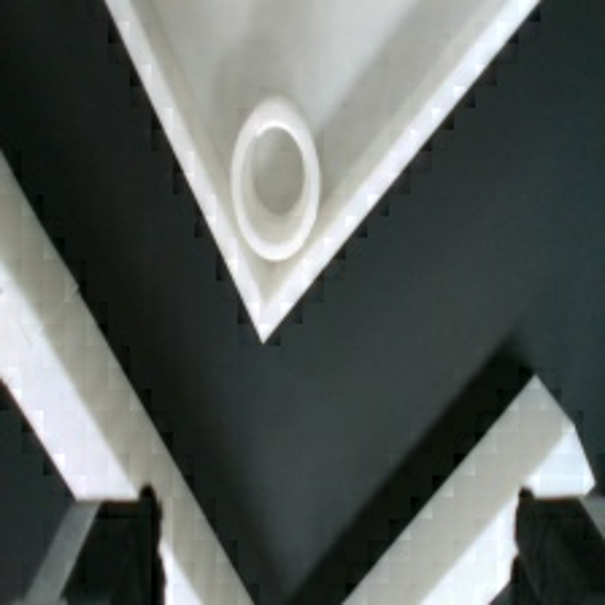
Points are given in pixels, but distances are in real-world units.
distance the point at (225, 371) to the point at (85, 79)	90 mm
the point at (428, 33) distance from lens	175 mm
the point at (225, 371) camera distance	197 mm
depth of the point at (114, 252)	185 mm
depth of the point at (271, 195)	185 mm
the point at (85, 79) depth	174 mm
